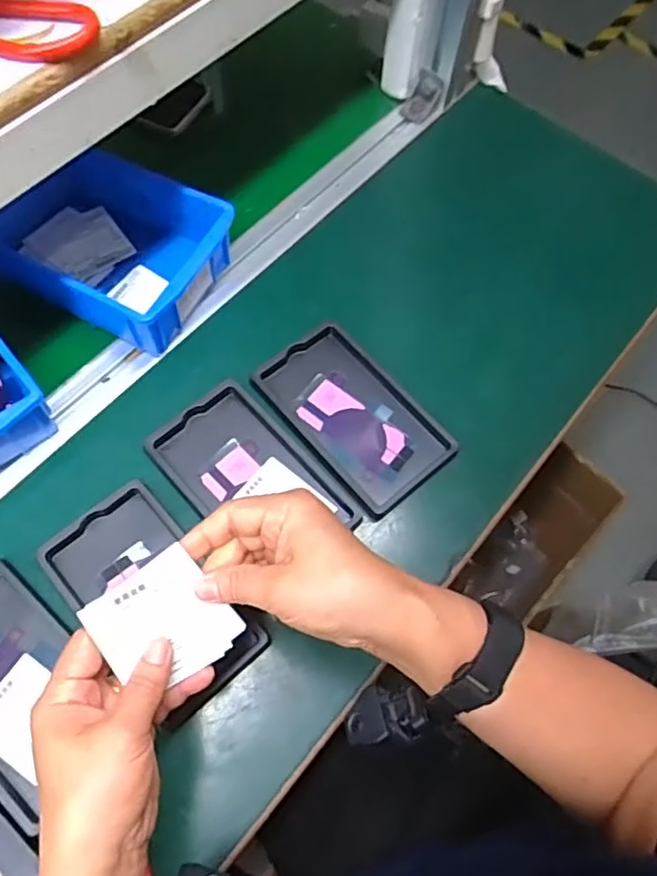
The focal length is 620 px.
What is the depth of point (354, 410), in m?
0.504
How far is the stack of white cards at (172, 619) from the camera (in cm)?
34.6
